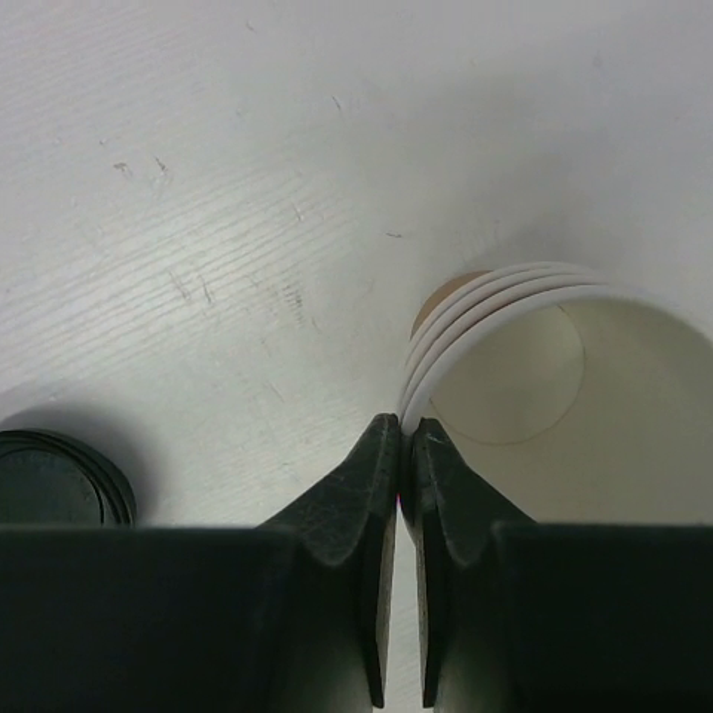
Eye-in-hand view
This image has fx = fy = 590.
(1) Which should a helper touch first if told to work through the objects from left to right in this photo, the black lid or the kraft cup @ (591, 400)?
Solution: the black lid
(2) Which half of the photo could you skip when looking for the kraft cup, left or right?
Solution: left
